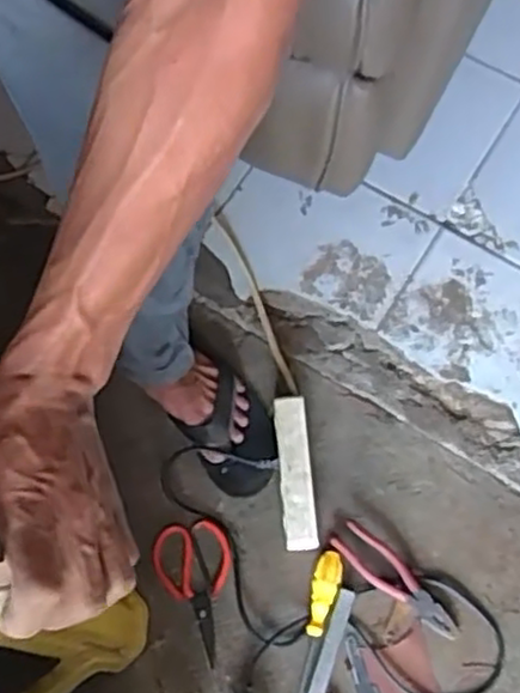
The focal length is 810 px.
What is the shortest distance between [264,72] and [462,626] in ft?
2.722

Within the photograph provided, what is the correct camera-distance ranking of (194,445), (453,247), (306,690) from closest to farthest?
(306,690)
(194,445)
(453,247)

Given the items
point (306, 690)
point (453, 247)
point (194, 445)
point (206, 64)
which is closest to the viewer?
point (206, 64)

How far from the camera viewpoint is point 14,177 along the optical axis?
1.245 meters

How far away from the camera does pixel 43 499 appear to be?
15.33 inches

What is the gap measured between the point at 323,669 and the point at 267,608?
10.4cm

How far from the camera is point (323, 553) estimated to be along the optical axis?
1.030 meters

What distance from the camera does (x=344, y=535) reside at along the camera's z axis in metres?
1.043

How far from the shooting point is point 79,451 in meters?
0.418

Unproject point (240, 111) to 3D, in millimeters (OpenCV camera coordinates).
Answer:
(-9, -111, 397)

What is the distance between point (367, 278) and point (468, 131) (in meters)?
0.298

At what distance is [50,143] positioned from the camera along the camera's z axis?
0.652m

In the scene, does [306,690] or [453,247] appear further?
[453,247]

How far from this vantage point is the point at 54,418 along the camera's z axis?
41.7 cm

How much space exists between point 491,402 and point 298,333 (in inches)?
11.27

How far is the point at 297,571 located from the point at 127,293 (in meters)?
0.699

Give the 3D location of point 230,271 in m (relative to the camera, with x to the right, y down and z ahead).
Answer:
(-0.043, -0.106, 1.178)

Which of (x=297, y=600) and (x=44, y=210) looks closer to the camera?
(x=297, y=600)

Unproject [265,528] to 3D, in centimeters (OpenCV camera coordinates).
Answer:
(0.8, 24.3, 106.3)

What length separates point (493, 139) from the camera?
128.1 cm

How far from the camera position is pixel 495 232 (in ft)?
3.953

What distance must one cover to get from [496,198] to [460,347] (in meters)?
0.245
